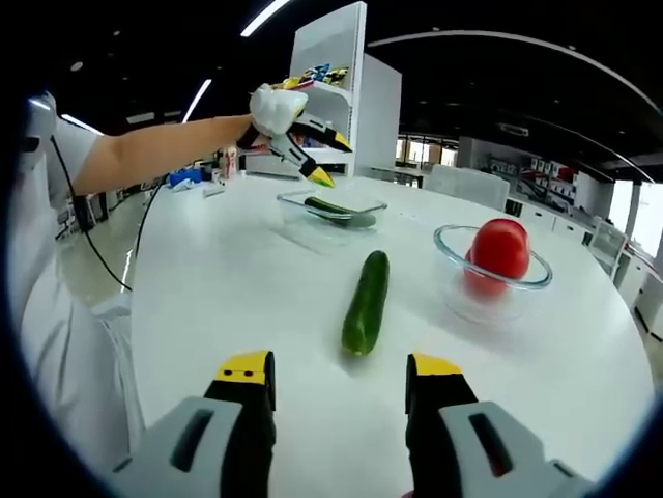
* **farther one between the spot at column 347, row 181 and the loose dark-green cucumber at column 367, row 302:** the spot at column 347, row 181
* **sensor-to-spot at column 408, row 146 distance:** 528.6cm
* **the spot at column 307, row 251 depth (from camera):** 33.4cm
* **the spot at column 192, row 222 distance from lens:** 43.7cm
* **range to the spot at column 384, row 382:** 14.1cm
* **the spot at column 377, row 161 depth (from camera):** 307.1cm
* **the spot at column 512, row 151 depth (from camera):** 414.8cm
